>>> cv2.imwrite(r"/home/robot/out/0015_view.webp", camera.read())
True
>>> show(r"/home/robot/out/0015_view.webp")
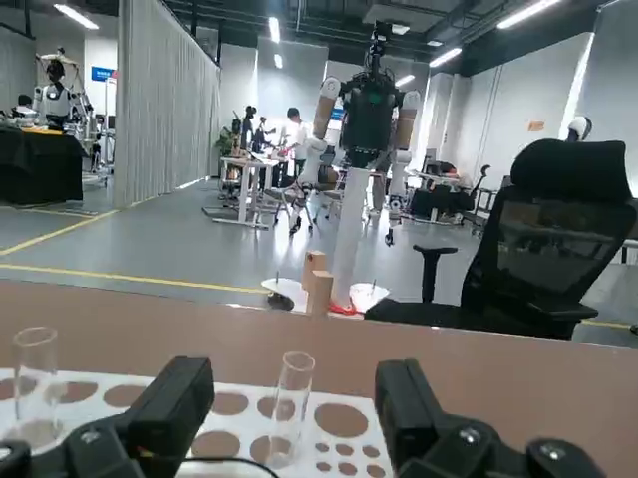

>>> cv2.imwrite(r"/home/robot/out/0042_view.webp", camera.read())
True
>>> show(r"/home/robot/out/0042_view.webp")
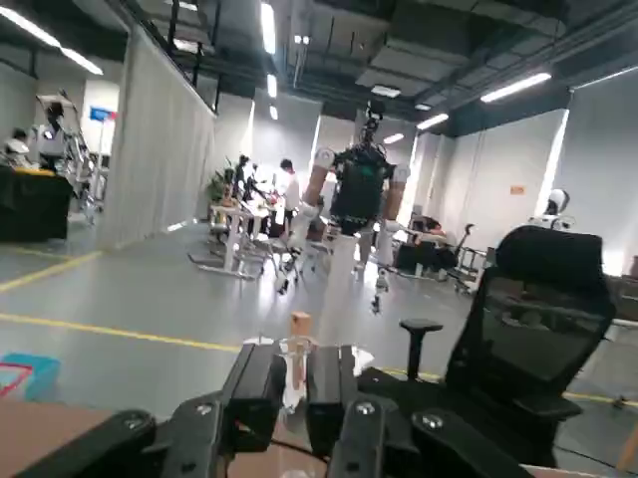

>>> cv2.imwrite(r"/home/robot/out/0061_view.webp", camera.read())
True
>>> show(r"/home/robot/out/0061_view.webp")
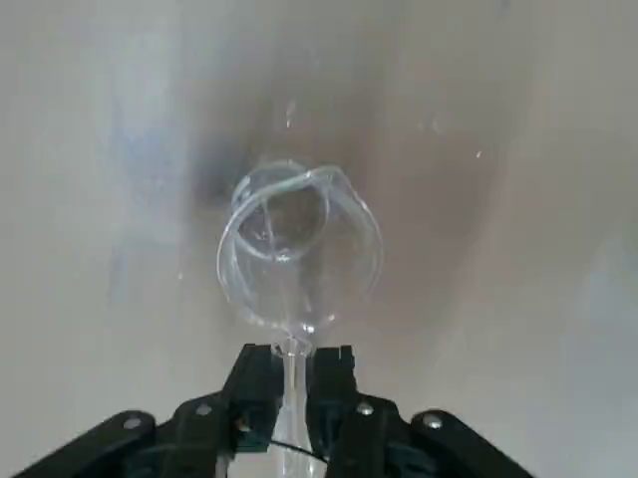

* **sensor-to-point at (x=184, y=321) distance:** 0.3 m
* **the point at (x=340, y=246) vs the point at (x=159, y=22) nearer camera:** the point at (x=159, y=22)
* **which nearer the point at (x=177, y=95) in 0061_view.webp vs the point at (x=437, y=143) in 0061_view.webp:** the point at (x=177, y=95) in 0061_view.webp
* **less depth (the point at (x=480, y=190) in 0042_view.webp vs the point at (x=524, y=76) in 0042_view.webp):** the point at (x=524, y=76) in 0042_view.webp
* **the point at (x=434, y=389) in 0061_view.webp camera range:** 0.4 m
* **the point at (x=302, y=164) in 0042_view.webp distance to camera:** 6.8 m
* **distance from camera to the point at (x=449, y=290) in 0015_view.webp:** 3.3 m
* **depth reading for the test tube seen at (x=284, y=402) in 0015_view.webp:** 0.2 m
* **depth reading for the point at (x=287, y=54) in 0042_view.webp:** 6.8 m
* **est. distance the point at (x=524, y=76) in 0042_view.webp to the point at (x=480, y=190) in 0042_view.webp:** 2.7 m
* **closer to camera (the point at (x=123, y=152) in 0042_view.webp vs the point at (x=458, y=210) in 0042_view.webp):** the point at (x=123, y=152) in 0042_view.webp
